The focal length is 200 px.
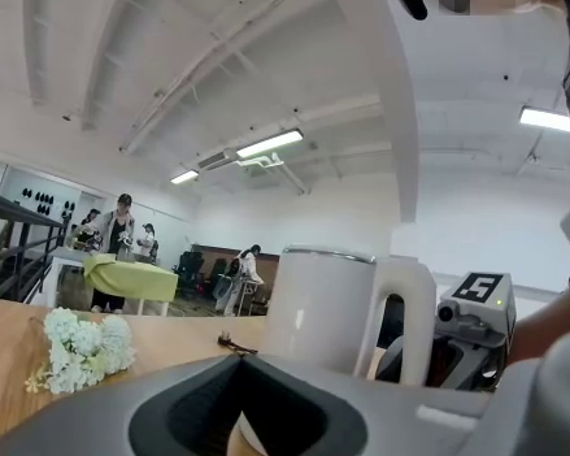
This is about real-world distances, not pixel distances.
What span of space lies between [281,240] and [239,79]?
3.224 meters

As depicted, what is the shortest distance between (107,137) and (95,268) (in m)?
5.124

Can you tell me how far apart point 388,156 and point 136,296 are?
4.365 meters

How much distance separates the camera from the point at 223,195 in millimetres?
6054

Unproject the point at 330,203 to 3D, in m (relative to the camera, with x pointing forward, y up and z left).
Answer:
(4.252, 0.530, -0.966)

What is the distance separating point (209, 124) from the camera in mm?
3644

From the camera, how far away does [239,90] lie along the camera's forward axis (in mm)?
2845

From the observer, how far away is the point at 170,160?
5060 mm

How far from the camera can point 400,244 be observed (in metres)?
3.030

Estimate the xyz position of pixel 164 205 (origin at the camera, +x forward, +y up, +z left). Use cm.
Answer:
(557.7, 82.8, 382.1)

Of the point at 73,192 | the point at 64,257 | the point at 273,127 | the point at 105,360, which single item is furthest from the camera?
the point at 73,192

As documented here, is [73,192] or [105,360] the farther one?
[73,192]

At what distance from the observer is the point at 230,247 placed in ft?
17.117

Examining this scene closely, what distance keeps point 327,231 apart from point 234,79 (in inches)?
124.82

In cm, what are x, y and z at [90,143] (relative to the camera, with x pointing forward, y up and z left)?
(368.6, 264.3, 513.8)

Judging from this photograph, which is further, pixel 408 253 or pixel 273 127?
pixel 273 127

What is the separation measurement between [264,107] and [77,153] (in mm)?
5092

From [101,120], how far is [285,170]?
4.682m

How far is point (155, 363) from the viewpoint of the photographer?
0.291m

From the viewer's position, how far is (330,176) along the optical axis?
4.454 meters

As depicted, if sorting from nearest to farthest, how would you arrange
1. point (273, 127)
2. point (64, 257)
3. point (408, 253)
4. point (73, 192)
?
point (64, 257) < point (408, 253) < point (273, 127) < point (73, 192)

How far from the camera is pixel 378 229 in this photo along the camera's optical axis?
11.887 feet

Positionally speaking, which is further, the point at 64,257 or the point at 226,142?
the point at 226,142
